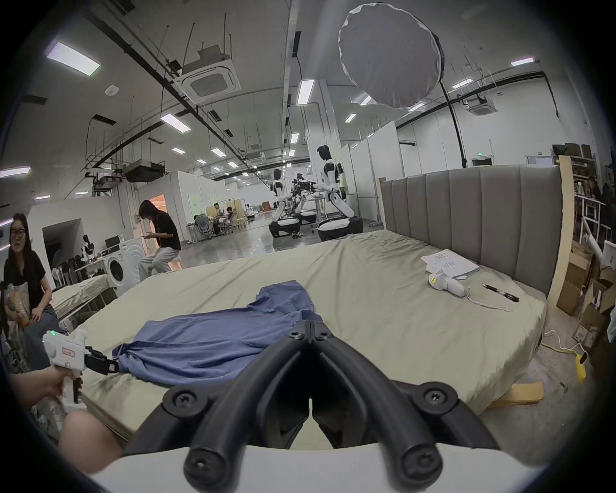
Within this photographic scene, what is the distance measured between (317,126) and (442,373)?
7.170 metres

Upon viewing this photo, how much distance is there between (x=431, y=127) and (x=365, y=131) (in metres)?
3.389

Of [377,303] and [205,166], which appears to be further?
[205,166]

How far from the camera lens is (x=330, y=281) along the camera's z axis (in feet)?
2.115

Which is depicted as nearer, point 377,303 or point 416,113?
point 377,303

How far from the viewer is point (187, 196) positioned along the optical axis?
6.326 meters

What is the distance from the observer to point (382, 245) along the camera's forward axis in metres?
0.917

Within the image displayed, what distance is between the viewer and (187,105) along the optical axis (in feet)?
9.213

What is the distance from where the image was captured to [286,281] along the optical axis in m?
0.668

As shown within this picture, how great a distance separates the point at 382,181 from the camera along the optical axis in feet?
3.835

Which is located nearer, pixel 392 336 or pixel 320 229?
pixel 392 336

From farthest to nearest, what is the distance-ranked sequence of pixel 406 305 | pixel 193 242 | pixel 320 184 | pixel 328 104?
1. pixel 193 242
2. pixel 328 104
3. pixel 320 184
4. pixel 406 305

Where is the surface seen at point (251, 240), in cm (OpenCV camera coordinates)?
(-151.9, -17.5, 474.8)

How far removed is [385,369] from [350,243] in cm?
86.5

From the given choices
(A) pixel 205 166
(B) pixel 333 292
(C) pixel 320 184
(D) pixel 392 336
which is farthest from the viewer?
(A) pixel 205 166

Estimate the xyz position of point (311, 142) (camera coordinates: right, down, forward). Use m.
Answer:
(0.122, -3.785, 5.915)

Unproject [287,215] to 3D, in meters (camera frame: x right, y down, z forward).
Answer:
(-0.534, -0.855, 4.878)

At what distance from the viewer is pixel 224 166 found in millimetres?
7521

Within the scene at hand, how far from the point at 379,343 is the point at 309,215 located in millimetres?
5110

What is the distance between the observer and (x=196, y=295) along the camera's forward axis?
69.1 centimetres

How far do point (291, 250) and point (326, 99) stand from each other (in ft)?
22.861

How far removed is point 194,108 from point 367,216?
550.1 cm

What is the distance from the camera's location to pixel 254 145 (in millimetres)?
7875
